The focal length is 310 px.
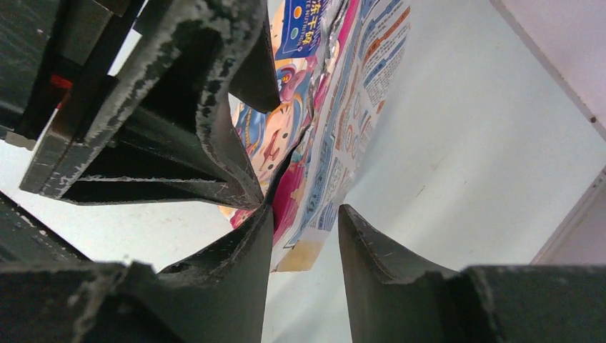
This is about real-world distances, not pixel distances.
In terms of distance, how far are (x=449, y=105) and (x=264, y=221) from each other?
46.8 centimetres

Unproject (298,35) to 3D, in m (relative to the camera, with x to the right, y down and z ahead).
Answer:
(-0.007, -0.128, 0.287)

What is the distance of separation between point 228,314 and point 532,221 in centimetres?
63.1

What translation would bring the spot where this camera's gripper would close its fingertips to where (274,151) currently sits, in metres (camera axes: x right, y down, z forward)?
(-0.023, -0.034, 0.090)

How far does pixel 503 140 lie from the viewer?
51.9 cm

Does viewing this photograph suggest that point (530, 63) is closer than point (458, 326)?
No

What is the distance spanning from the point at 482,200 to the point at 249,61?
500mm

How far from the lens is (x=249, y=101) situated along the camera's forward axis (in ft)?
0.568

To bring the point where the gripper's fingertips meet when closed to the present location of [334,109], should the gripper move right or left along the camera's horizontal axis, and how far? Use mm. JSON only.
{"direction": "right", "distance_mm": 20}

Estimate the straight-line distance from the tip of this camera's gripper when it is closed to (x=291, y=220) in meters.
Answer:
0.022

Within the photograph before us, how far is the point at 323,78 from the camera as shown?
167 mm

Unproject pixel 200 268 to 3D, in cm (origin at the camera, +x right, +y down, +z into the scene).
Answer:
(-2.6, 2.3, 7.4)

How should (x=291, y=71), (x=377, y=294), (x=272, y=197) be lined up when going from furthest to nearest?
(x=291, y=71) > (x=272, y=197) > (x=377, y=294)

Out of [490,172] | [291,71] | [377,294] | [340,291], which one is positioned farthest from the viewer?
[490,172]

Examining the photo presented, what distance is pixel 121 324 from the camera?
3.5cm

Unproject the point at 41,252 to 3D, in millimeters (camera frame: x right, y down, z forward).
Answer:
(-343, 104, 394)

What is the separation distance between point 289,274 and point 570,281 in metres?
0.452

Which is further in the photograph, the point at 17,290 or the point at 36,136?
the point at 36,136

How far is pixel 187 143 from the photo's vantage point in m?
0.093

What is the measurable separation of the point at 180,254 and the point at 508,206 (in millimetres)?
536

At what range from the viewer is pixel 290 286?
0.461 meters

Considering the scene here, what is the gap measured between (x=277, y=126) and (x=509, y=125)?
1.507 ft

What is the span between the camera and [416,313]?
50mm

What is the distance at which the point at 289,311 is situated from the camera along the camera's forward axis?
1.516ft

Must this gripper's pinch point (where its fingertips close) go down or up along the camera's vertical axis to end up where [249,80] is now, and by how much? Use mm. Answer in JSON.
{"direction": "up", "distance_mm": 66}

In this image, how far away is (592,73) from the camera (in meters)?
0.517
